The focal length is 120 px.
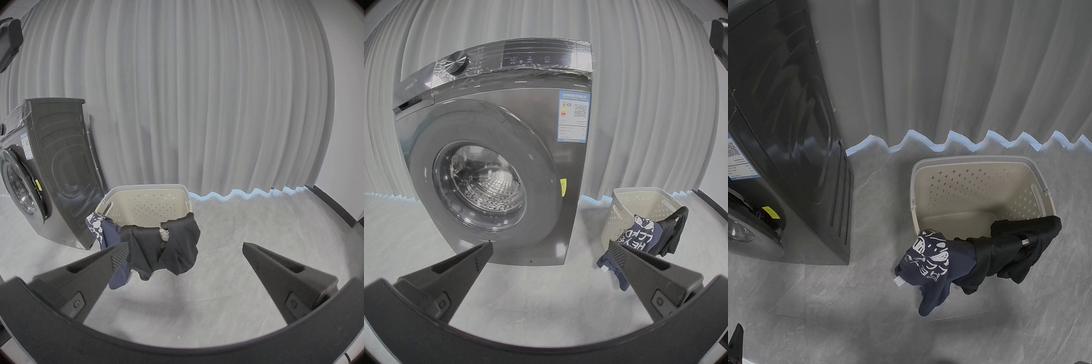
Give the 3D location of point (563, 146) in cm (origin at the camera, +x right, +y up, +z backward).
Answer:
(3.9, 8.2, -27.7)

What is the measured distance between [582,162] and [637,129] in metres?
0.802

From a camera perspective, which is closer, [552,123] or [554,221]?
[552,123]

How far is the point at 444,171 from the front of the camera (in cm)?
33.6

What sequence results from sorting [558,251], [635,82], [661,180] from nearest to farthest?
[558,251] < [635,82] < [661,180]

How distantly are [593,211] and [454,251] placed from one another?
0.988 metres

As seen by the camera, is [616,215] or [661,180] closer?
[616,215]

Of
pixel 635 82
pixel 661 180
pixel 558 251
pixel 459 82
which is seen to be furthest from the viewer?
pixel 661 180

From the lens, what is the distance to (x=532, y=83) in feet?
0.688

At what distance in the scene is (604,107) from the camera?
730 millimetres

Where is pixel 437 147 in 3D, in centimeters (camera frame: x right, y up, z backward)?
(-30.1, 9.4, -26.7)

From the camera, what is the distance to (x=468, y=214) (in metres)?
0.408

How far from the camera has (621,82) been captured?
588 millimetres

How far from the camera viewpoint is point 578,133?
26.3cm

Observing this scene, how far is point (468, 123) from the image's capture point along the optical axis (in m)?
0.230

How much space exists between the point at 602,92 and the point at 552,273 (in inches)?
45.28

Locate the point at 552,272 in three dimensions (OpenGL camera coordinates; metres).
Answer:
(0.029, -0.457, -0.535)

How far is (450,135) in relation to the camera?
0.817 feet

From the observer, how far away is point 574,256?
616 millimetres

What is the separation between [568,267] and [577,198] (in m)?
0.451

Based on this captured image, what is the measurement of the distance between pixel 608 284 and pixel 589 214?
20.81 inches

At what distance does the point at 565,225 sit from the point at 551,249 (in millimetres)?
152

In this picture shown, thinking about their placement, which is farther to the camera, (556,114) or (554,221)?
(554,221)
